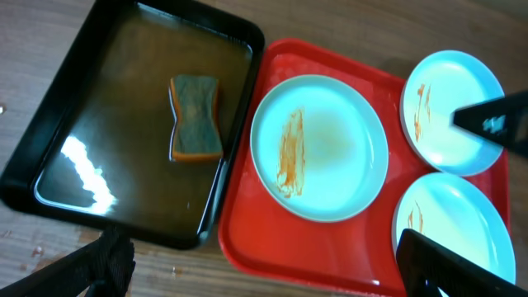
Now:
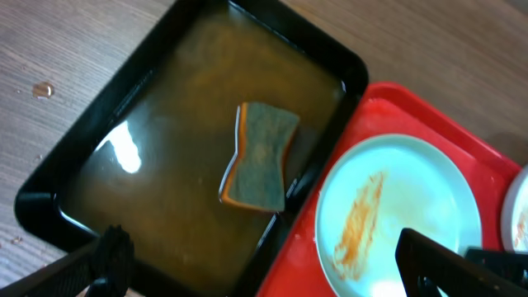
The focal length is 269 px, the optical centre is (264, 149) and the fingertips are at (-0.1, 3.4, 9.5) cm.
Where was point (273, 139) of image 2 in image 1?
[200, 99]
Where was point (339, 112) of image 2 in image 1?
[250, 69]
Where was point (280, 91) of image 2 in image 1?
[200, 64]
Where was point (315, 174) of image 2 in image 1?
[242, 118]
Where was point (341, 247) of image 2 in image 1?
[282, 173]
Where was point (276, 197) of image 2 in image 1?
[214, 142]
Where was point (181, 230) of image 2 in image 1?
[146, 191]
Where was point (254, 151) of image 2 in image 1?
[187, 111]
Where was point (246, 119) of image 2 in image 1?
[174, 90]
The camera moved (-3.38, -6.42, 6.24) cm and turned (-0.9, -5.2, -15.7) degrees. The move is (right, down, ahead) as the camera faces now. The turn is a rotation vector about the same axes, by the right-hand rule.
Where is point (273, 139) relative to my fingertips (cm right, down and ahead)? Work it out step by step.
In image 1: (200, 99)
Lens distortion: small
With the camera's turn undone = (200, 99) rotated by (0.9, 5.2, 15.7) degrees = (241, 83)
Shift in y = 83 − 139 = -56 px
Pixels from centre = 83 − 149 = -66 px
Depth = (focal length × move down − pixels from centre × move ahead) ÷ shift = (269 × (-6.42) − (-66) × 6.24) ÷ (-56) = (-1726.98 − (-411.84)) ÷ (-56) = -1315.14 ÷ (-56) = 23.5 cm
Right of the camera = (x − centre x) × depth ÷ focal length = (273 − 264) × 23.5 ÷ 269 = 0.8 cm
Down from the camera = (y − centre y) × depth ÷ focal length = (139 − 149) × 23.5 ÷ 269 = -0.9 cm
From the fingertips = (right, down, depth) − fingertips = (0.8, -0.9, 23.5) − (-0.1, 3.4, 9.5) = (0.9, -4.3, 14.0) cm
Would closing now pinch that exact spot? no
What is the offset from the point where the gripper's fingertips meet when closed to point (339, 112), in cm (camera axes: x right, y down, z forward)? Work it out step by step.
In image 1: (250, 69)
Lens distortion: small
With the camera's turn undone = (250, 69) rotated by (0.9, 5.2, 15.7) degrees = (297, 67)
Shift in y = 67 − 112 = -45 px
Pixels from centre = 67 − 149 = -82 px
Depth = (focal length × move down − pixels from centre × move ahead) ÷ shift = (269 × (-6.42) − (-82) × 6.24) ÷ (-45) = (-1726.98 − (-511.68)) ÷ (-45) = -1215.3 ÷ (-45) = 27.0 cm
Right of the camera = (x − centre x) × depth ÷ focal length = (339 − 264) × 27.0 ÷ 269 = 7.5 cm
Down from the camera = (y − centre y) × depth ÷ focal length = (112 − 149) × 27.0 ÷ 269 = -3.7 cm
From the fingertips = (right, down, depth) − fingertips = (7.5, -3.7, 27.0) − (-0.1, 3.4, 9.5) = (7.6, -7.1, 17.5) cm
Would closing now pinch that exact spot? no
